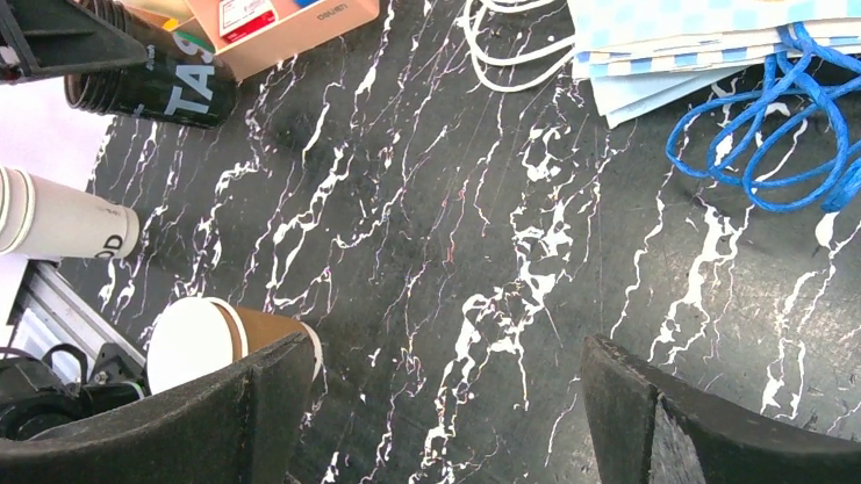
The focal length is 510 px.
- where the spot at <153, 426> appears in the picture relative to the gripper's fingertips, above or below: below
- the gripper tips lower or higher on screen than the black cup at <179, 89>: lower
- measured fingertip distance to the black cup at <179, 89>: 39.0 centimetres
